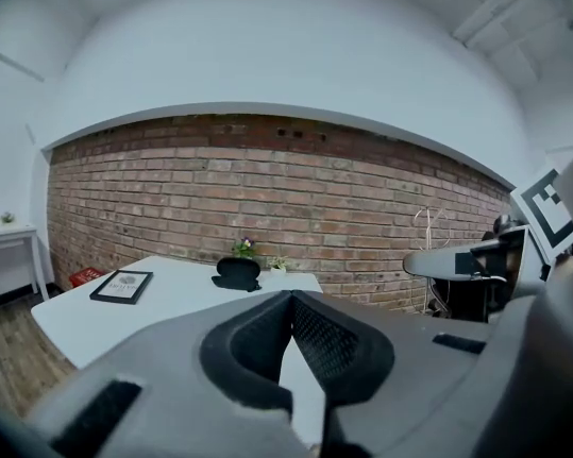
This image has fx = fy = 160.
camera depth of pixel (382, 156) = 67.1 cm
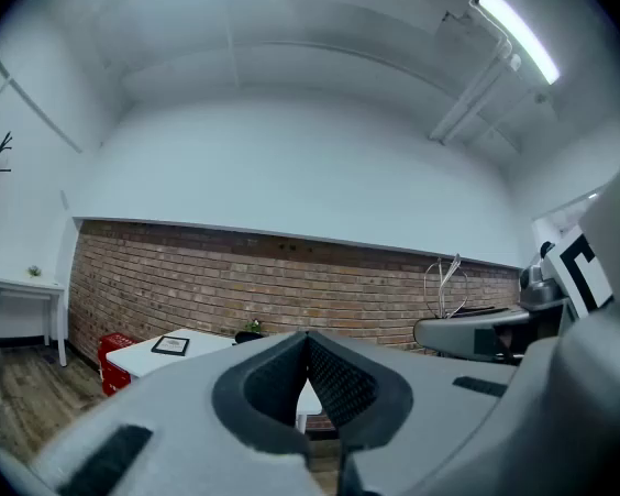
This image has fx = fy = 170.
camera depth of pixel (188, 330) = 85.1 cm
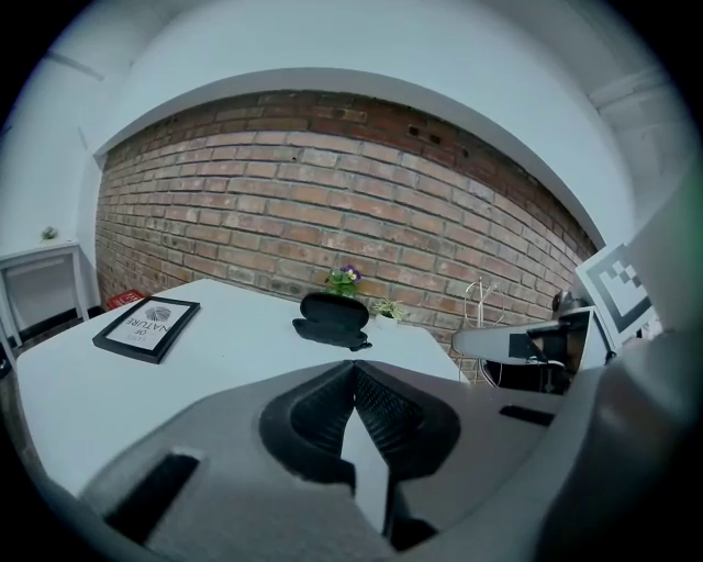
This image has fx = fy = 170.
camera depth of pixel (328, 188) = 44.8 cm
